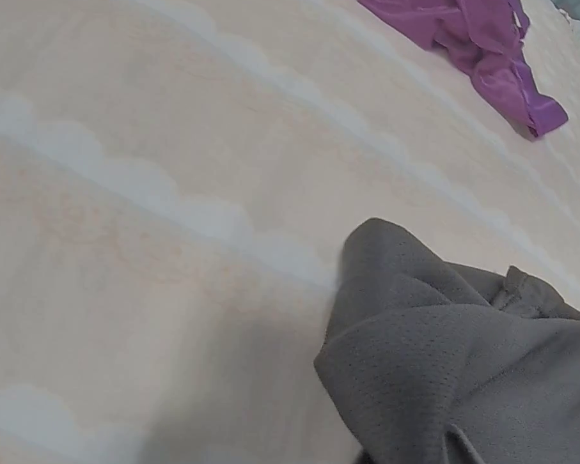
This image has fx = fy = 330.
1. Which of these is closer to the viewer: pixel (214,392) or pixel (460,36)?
Pixel (214,392)
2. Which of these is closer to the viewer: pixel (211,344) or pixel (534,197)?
Pixel (211,344)
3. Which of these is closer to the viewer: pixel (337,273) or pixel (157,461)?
Pixel (157,461)
